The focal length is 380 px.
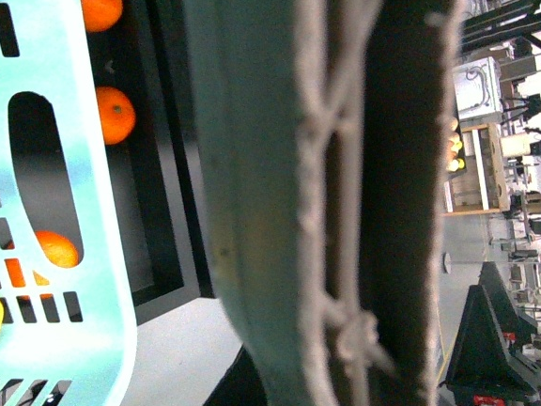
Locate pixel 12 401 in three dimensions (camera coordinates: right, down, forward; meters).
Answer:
(-0.150, 0.116, 0.211)

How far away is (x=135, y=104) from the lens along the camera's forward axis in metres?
0.502

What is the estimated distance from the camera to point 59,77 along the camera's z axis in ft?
0.609

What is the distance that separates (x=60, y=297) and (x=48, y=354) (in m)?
0.040

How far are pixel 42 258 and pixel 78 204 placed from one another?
0.184 ft

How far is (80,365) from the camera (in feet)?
0.722

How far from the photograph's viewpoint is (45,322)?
233mm

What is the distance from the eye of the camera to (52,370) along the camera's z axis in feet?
0.726

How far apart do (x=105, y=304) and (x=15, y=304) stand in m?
0.069

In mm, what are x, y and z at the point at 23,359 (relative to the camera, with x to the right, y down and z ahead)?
(-156, 98, 228)

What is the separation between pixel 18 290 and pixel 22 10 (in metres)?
0.163

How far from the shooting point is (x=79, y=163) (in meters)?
0.195

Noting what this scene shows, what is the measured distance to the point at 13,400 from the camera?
0.693 ft

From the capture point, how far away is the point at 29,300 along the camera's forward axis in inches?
9.33

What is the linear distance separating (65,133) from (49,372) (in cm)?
14.5

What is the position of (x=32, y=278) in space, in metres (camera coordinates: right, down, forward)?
(-0.148, 0.047, 0.226)

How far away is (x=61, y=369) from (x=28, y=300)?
51mm

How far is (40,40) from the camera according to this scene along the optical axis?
184mm
